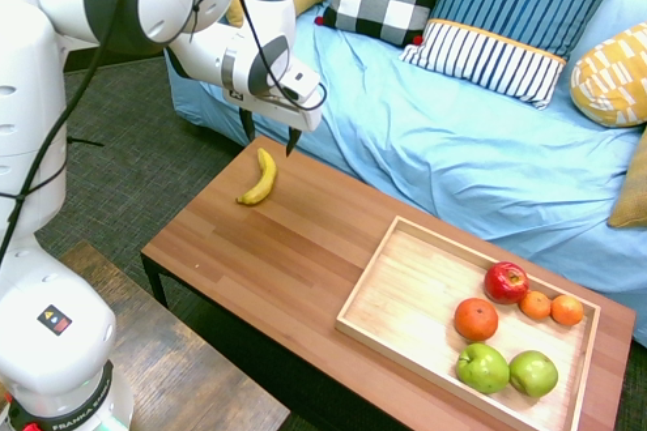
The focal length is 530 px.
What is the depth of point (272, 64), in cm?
81.1
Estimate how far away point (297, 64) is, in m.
0.95
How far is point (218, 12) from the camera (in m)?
0.61
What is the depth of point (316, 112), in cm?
96.5
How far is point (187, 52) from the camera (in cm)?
82.8
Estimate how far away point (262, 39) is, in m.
0.81
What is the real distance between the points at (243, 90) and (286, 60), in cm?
9.3
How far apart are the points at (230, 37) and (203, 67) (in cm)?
6.4
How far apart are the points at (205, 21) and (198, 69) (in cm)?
23.4
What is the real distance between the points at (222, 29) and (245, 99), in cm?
20.7
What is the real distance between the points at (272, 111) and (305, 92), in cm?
10.6
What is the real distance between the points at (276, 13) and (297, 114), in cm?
21.2
